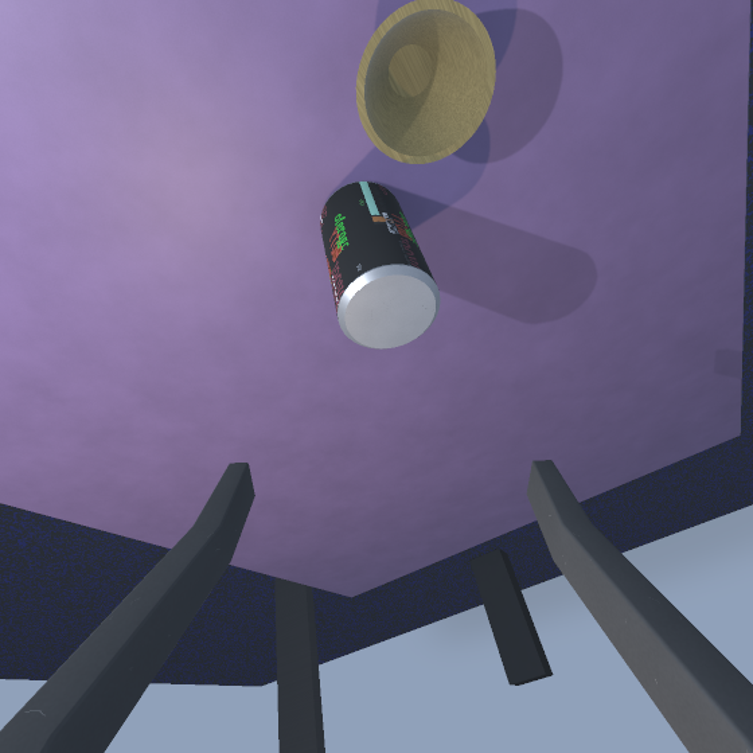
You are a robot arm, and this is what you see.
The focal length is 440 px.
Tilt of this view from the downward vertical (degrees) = 48
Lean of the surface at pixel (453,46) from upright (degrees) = 30
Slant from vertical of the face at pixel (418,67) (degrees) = 90
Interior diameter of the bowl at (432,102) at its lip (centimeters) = 7.4
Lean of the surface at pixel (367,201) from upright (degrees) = 0
